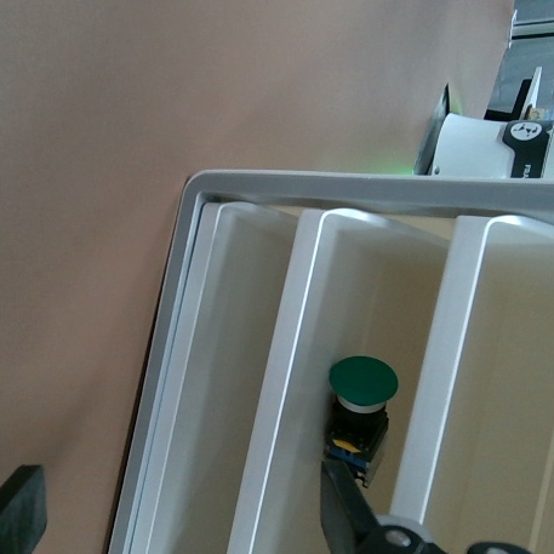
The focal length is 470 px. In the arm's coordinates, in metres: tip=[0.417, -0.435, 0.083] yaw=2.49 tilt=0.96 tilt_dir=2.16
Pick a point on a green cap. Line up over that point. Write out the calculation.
Green cap: at (363, 381)
Going straight down, the gripper lands at: (32, 392)
Gap right in the image ≈ 0.139 m
Gap up in the image ≈ -0.025 m, ignoring height (the point only appears above the landing spot because of the viewpoint)
Image right, in the arm's axes = (cos(yaw), sin(yaw)) = (cos(2.49), sin(2.49)) = (-0.795, 0.606)
Image up, in the arm's axes = (-sin(yaw), cos(yaw)) = (-0.606, -0.795)
Move = gap right · image right + gap up · image up = 0.139 · (-0.795, 0.606) + (-0.025) · (-0.606, -0.795) = (-0.095, 0.104) m
Target = tip + move = (0.417, -0.435) + (-0.095, 0.104) = (0.322, -0.331) m
Length of the move = √((-0.095)² + 0.104²) = 0.141 m
Lined up before the move (within 0.02 m)? 0.141 ≥ 0.02, so no
